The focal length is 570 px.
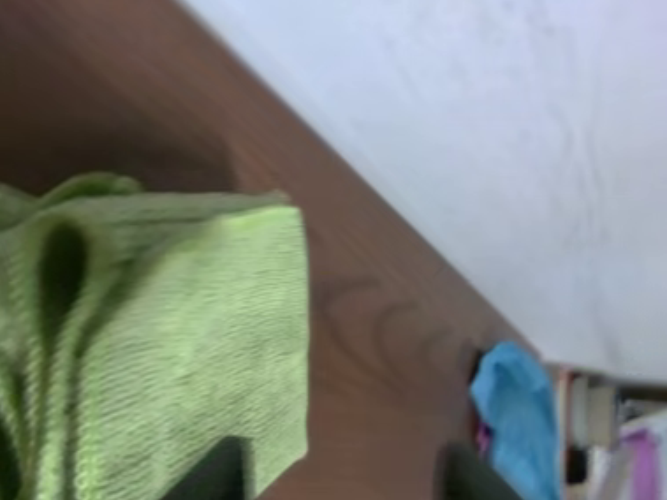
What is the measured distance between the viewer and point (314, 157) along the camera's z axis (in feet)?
1.26

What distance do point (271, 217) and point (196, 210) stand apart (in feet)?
0.13

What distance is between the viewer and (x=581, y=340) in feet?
3.62

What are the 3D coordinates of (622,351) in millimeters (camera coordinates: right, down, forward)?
(597, 210, 1168)

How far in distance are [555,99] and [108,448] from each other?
1.155ft

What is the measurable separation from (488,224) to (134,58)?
1.390 feet

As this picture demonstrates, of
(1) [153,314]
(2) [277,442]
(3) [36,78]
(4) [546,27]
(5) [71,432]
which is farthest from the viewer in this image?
(4) [546,27]

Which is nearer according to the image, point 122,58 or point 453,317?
point 122,58

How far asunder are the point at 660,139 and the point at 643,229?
0.593 ft

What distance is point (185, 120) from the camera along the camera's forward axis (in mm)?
276

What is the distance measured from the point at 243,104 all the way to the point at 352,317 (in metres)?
0.18

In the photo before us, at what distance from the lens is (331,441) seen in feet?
1.30

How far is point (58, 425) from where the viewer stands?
127 mm

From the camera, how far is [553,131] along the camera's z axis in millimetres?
416

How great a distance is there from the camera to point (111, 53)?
0.789 feet

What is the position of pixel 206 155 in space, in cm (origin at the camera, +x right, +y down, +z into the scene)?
(-6.4, -4.7, 29.0)

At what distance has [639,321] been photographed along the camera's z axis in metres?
0.91

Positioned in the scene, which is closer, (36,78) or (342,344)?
(36,78)

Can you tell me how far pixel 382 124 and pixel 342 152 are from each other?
36 mm

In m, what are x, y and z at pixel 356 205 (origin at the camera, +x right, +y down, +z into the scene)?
(0.017, -0.034, 0.436)

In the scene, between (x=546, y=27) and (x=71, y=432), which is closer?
(x=71, y=432)

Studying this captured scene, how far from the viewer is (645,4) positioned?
296 mm

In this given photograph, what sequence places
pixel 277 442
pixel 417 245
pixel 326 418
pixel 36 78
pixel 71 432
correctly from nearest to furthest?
pixel 71 432 → pixel 36 78 → pixel 277 442 → pixel 326 418 → pixel 417 245
